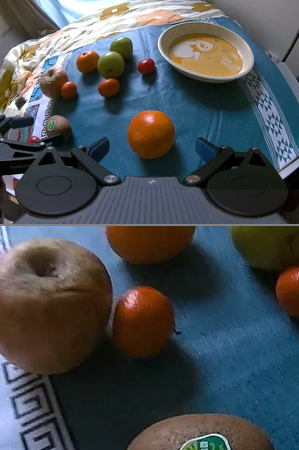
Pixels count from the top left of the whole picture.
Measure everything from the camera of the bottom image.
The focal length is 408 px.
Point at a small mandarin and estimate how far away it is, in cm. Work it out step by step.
Position in the image: (142, 322)
Endpoints: (143, 286), (143, 358)
Size in pixels = 358 - 286 = 72 px
Actual size ≈ 3.7 cm
Distance from the camera = focal length * actual size / size in pixels = 408 * 3.7 / 72 = 21.0 cm
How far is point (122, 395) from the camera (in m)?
0.207
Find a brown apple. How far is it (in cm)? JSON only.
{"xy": [45, 305], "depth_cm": 17.3}
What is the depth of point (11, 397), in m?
0.210
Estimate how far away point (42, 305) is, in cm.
17.3
